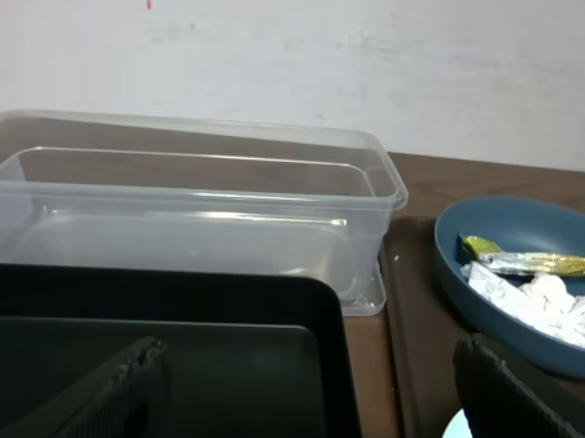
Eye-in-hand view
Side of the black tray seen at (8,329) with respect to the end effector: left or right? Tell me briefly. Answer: Left, as far as I can tell.
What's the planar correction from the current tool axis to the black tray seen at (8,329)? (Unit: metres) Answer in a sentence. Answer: It's 0.21 meters to the left and 0.13 meters down in the gripper's frame.
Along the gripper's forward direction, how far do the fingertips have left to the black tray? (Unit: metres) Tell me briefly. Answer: Something like 0.15 meters.
